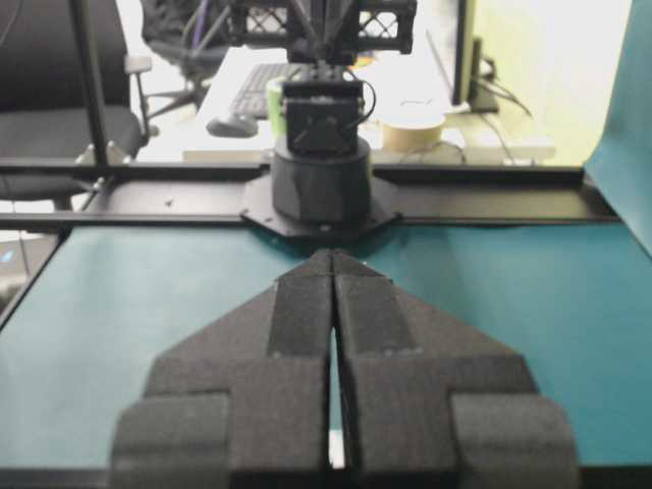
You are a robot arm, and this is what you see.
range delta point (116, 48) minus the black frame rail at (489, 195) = 1.16 metres
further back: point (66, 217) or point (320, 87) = point (66, 217)
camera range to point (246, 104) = 1.24 metres
